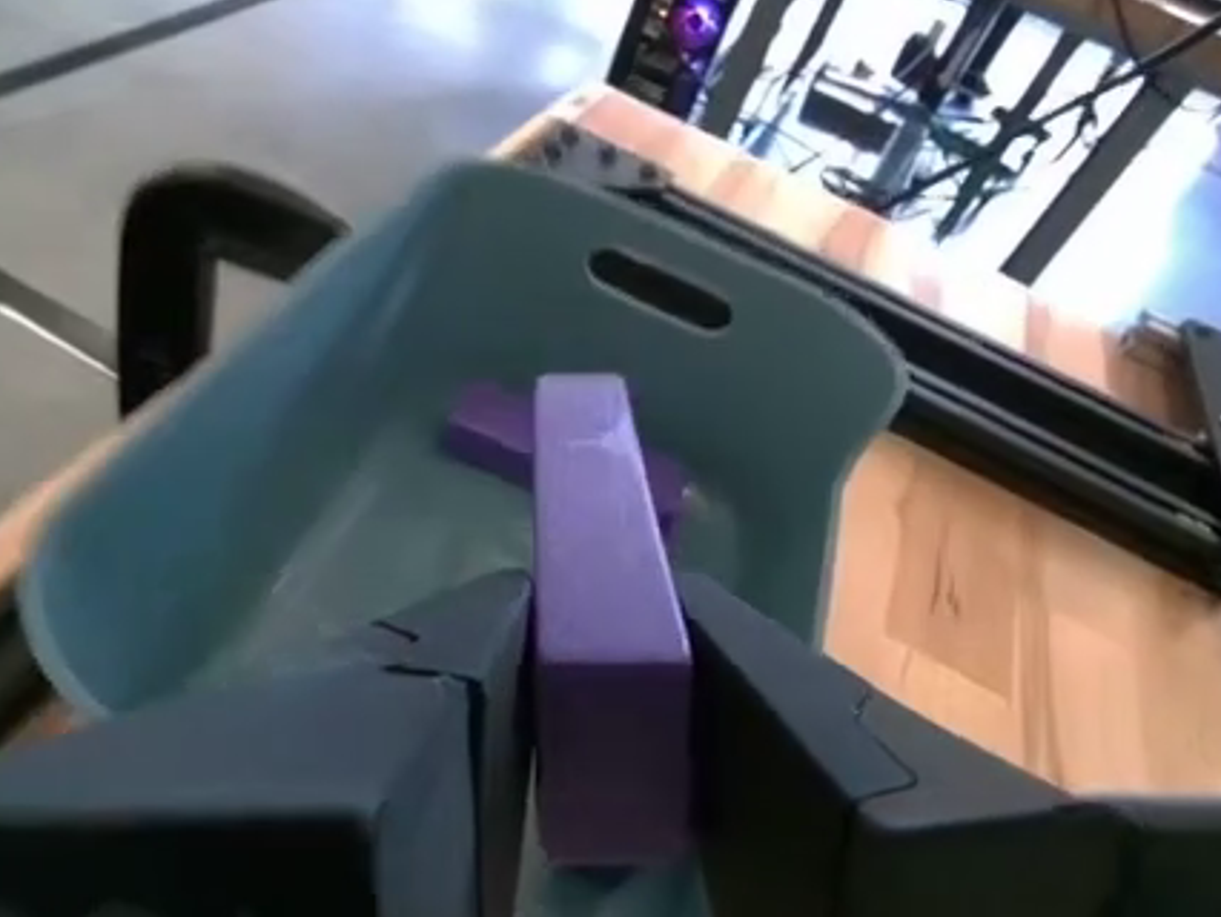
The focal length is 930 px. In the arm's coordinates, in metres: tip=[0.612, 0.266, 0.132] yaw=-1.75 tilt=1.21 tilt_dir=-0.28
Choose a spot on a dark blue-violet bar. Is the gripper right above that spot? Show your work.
Dark blue-violet bar: at (594, 591)
Spot straight below the gripper: (596, 619)
Error right in the picture ≈ -0.005 m
Error up in the picture ≈ -0.009 m (as if seen from straight overhead; perspective puts the point's pixel above the landing spot)
Picture right, in the arm's axes = (cos(yaw), sin(yaw)) = (cos(-1.75), sin(-1.75)) = (-0.178, -0.984)
Picture up, in the arm's axes = (-sin(yaw), cos(yaw)) = (0.984, -0.178)
Move = error right · picture right + error up · picture up = -0.005 · (-0.178, -0.984) + (-0.009) · (0.984, -0.178) = (-0.008, 0.007) m
Target = tip + move = (0.612, 0.266) + (-0.008, 0.007) = (0.604, 0.273) m
Length of the move = √((-0.008)² + 0.007²) = 0.011 m
Lined up (within 0.02 m)? 0.011 < 0.02, so yes
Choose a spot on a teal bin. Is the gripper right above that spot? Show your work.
Teal bin: at (448, 287)
Spot straight below the gripper: (596, 619)
Error right in the picture ≈ -0.013 m
Error up in the picture ≈ 0.168 m
Picture right, in the arm's axes = (cos(yaw), sin(yaw)) = (cos(-1.75), sin(-1.75)) = (-0.178, -0.984)
Picture up, in the arm's axes = (-sin(yaw), cos(yaw)) = (0.984, -0.178)
Move = error right · picture right + error up · picture up = -0.013 · (-0.178, -0.984) + 0.168 · (0.984, -0.178) = (0.168, -0.017) m
Target = tip + move = (0.612, 0.266) + (0.168, -0.017) = (0.780, 0.249) m
Length of the move = √(0.168² + (-0.017)²) = 0.169 m
Lined up (within 0.02 m)? 0.169 ≥ 0.02, so no
